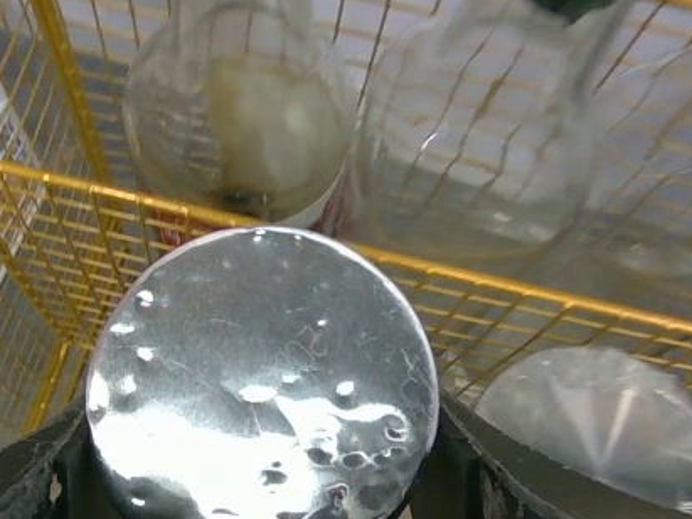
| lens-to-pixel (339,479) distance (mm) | 102 |
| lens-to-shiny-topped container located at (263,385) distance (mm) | 105 |
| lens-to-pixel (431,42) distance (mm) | 146 |
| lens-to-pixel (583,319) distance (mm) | 184 |
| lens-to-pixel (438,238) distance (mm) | 178 |
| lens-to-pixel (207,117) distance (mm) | 167 |
